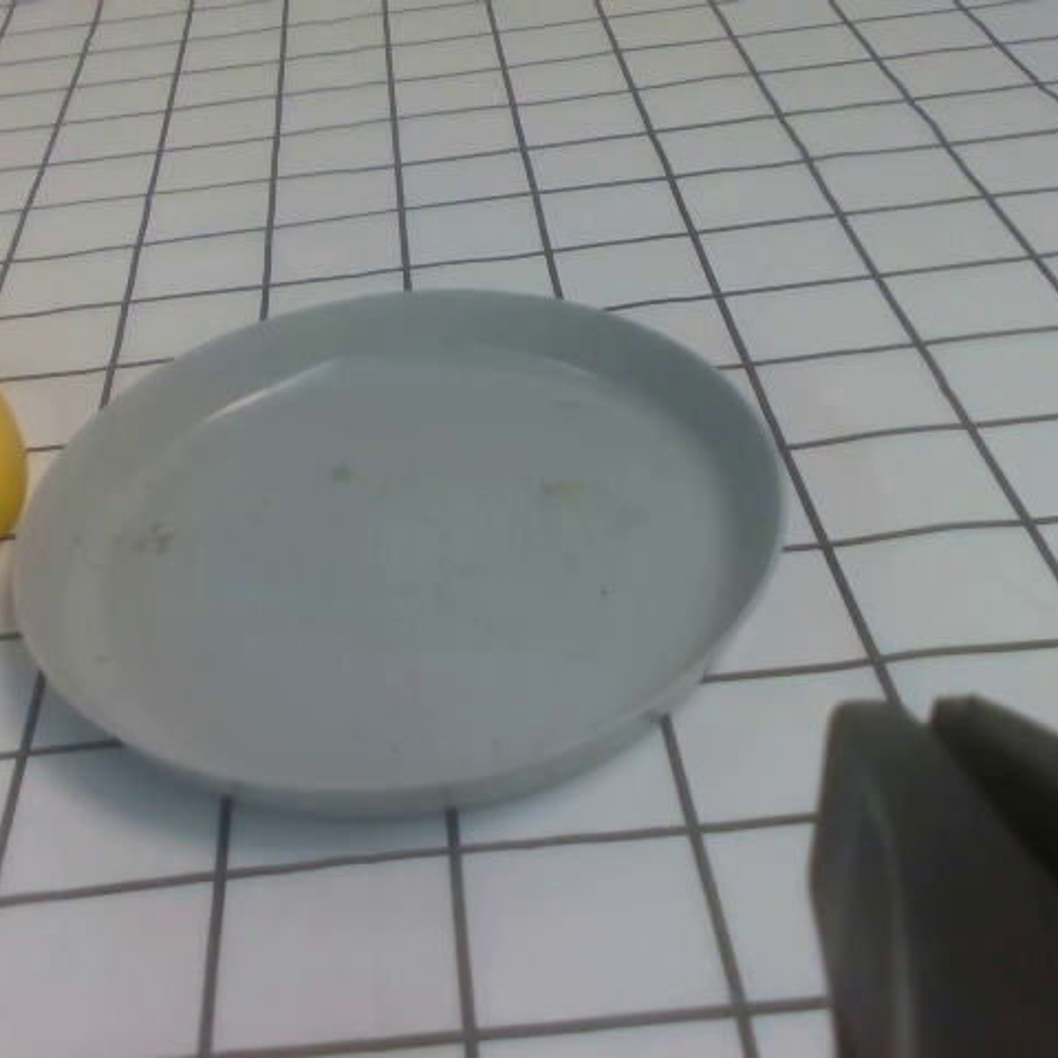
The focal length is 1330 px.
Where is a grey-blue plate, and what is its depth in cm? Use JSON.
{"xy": [402, 563], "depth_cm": 33.8}
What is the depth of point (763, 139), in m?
0.488
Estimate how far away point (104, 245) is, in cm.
48.6
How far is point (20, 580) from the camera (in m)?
0.325
